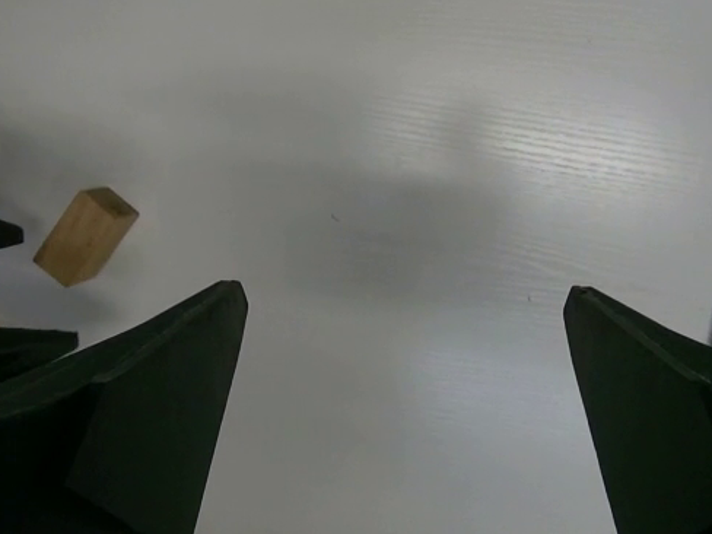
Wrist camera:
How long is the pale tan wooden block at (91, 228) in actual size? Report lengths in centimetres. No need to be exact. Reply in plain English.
I'd guess 7 centimetres.
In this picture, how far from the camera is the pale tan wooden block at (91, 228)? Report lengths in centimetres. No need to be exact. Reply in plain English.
I'd say 36 centimetres.
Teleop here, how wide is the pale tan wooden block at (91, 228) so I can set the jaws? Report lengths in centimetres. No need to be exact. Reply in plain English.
Looks like 4 centimetres.
